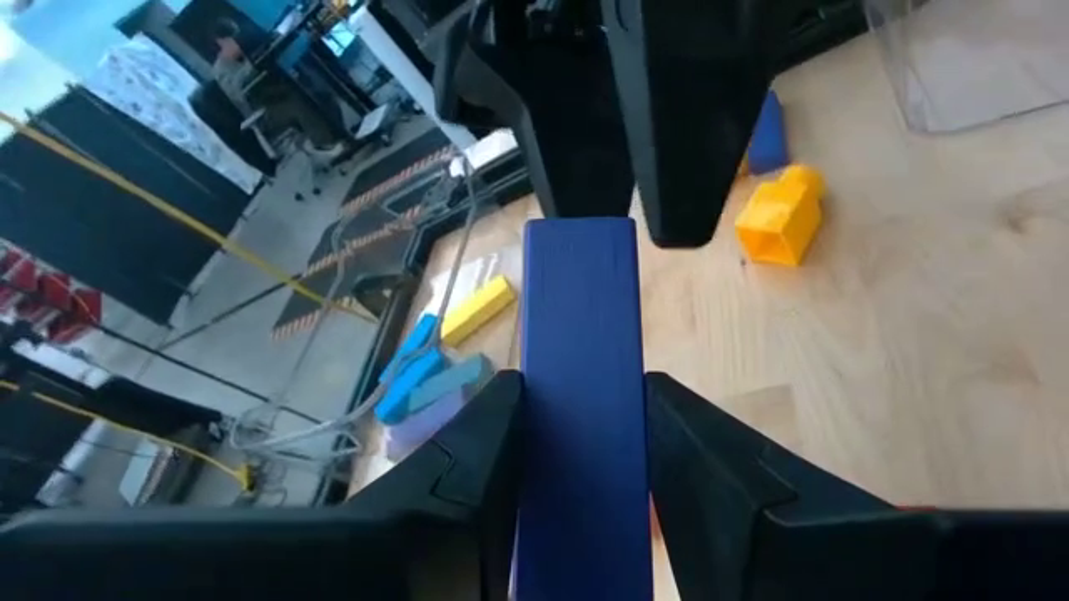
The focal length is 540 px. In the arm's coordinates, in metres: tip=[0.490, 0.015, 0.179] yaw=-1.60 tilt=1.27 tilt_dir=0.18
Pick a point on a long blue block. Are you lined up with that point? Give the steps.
Long blue block: at (585, 560)
Going straight down, the gripper lands at: (588, 400)
Error right in the image ≈ -0.005 m
Error up in the image ≈ -0.030 m
Image right, in the arm's axes = (cos(yaw), sin(yaw)) = (cos(-1.60), sin(-1.60)) = (-0.029, -1.000)
Image up, in the arm's axes = (-sin(yaw), cos(yaw)) = (1.000, -0.029)
Move = error right * image right + error up * image up = -0.005 * (-0.029, -1.000) + (-0.030) * (1.000, -0.029) = (-0.030, 0.006) m
New position = tip + move = (0.490, 0.015) + (-0.030, 0.006) = (0.460, 0.021) m
Length of the move = sqrt((-0.030)^2 + 0.006^2) = 0.031 m
Lined up (within 0.02 m)? 0.031 >= 0.02, so no
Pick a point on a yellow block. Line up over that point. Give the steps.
Yellow block: at (495, 294)
Going straight down, the gripper lands at: (588, 400)
Error right in the image ≈ -0.154 m
Error up in the image ≈ 0.277 m
Image right, in the arm's axes = (cos(yaw), sin(yaw)) = (cos(-1.60), sin(-1.60)) = (-0.029, -1.000)
Image up, in the arm's axes = (-sin(yaw), cos(yaw)) = (1.000, -0.029)
Move = error right * image right + error up * image up = -0.154 * (-0.029, -1.000) + 0.277 * (1.000, -0.029) = (0.281, 0.146) m
New position = tip + move = (0.490, 0.015) + (0.281, 0.146) = (0.771, 0.161) m
Length of the move = sqrt(0.281^2 + 0.146^2) = 0.317 m
Lined up before the move (within 0.02 m)? 0.317 >= 0.02, so no
